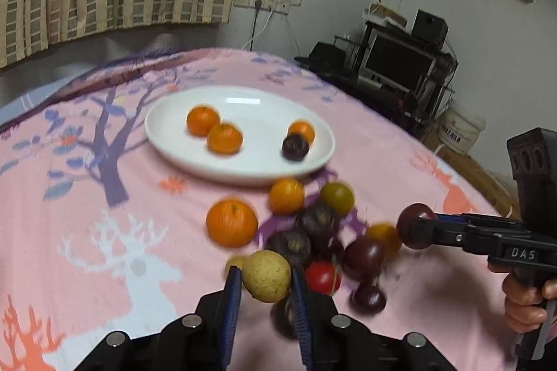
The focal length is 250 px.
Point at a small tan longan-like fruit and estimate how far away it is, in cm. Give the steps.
Location: (267, 275)
Edges: (266, 250), (266, 302)
Size in the image = 302 - 250 = 52 px
Actual size ≈ 2.6 cm
Depth = focal length × actual size / size in the image = 250 × 2.6 / 52 = 12.5 cm
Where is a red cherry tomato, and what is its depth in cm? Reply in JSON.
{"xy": [322, 277], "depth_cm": 18.4}
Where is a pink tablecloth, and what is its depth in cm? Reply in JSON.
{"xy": [65, 205], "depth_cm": 20.0}
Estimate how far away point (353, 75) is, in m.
1.179
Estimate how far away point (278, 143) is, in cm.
34.1
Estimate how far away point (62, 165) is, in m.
0.237
